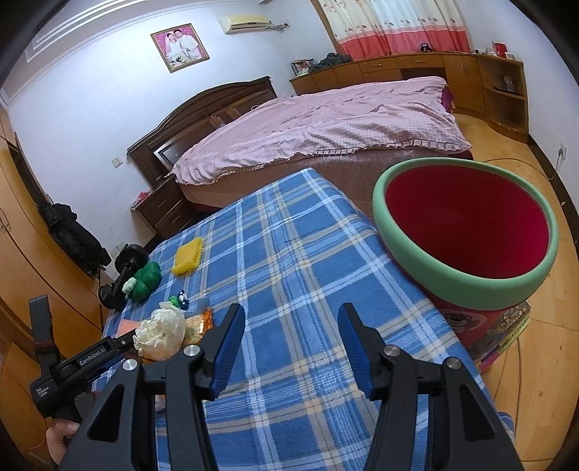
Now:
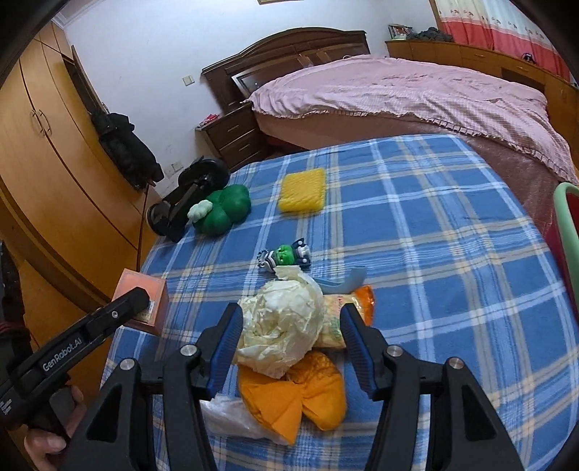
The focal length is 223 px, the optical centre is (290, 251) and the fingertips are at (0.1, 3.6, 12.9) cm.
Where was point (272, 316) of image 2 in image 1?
[158, 324]
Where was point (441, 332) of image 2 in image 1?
[256, 326]
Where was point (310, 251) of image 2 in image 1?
[187, 296]
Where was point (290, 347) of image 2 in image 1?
[168, 342]
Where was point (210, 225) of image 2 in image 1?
[137, 295]
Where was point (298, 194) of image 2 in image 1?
[183, 260]
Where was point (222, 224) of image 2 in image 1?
[143, 293]
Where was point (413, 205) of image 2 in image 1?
[252, 246]
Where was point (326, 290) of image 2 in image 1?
[188, 316]
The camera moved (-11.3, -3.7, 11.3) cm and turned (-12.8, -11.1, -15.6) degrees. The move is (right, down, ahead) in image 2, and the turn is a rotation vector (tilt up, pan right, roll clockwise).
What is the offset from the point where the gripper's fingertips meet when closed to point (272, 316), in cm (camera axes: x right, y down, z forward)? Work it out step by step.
In image 1: (158, 324)
Lens distortion: too large to triangulate
Depth ~ 11.3 cm
Right of the camera = (x - centre x) * depth / focal length = (272 - 290) * 11.3 / 223 = -0.9 cm
Down from the camera = (y - centre y) * depth / focal length = (316 - 251) * 11.3 / 223 = 3.3 cm
From the fingertips = (right, down, depth) - fingertips = (-0.9, 3.3, 11.3) - (0.1, 3.6, 12.9) = (-1.0, -0.3, -1.6) cm
Is that point where the fingertips would close? yes
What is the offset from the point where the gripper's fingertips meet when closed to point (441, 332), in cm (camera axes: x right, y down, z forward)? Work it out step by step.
In image 1: (256, 326)
Lens distortion: too large to triangulate
Depth ~ 12.5 cm
Right of the camera ~ 10.8 cm
Down from the camera ~ 5.7 cm
From the fingertips = (right, down, depth) - fingertips = (10.8, 5.7, 12.5) - (0.1, 3.6, 12.9) = (10.7, 2.1, -0.4) cm
Is that point where the fingertips would close? no
